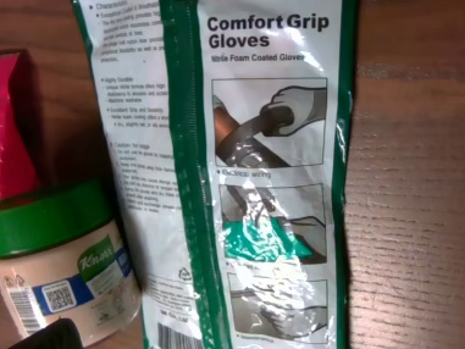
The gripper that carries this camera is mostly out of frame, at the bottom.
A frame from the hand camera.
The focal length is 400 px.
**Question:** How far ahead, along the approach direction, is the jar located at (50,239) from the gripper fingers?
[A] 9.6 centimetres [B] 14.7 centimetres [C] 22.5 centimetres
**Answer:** [A] 9.6 centimetres

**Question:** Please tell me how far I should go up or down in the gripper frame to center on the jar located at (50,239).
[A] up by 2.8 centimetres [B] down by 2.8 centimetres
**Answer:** [B] down by 2.8 centimetres

